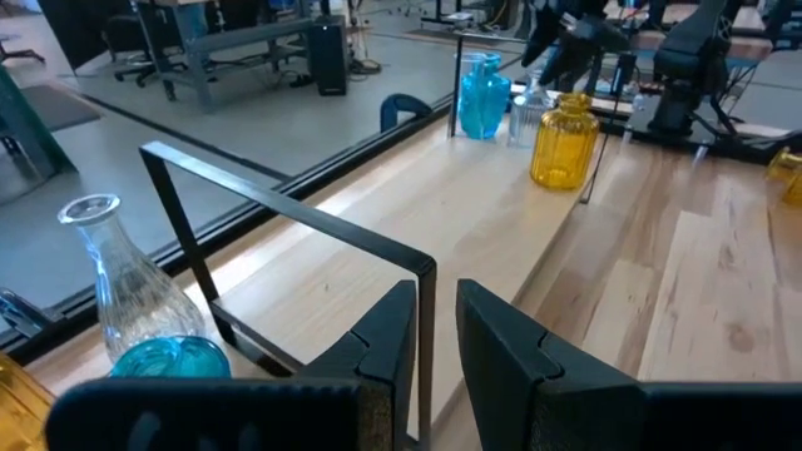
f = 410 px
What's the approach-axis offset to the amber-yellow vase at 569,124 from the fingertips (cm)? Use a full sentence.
The amber-yellow vase at 569,124 lies ahead of the gripper tips, along the gripper axis, by 34.4 centimetres.
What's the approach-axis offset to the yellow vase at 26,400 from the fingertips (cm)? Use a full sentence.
The yellow vase at 26,400 lies ahead of the gripper tips, along the gripper axis, by 8.9 centimetres.
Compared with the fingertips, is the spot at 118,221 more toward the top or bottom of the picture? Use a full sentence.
The spot at 118,221 is nearer the top of the picture than the fingertips.
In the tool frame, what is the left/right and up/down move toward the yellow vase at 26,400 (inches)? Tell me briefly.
Move the gripper 9.1 inches left and 4.7 inches down.
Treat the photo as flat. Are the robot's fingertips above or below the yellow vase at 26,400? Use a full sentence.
In the photo, the robot's fingertips are above the yellow vase at 26,400.
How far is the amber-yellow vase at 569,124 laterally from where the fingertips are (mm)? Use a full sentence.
With respect to the gripper tips, the lateral displacement of the amber-yellow vase at 569,124 is 164 millimetres right.
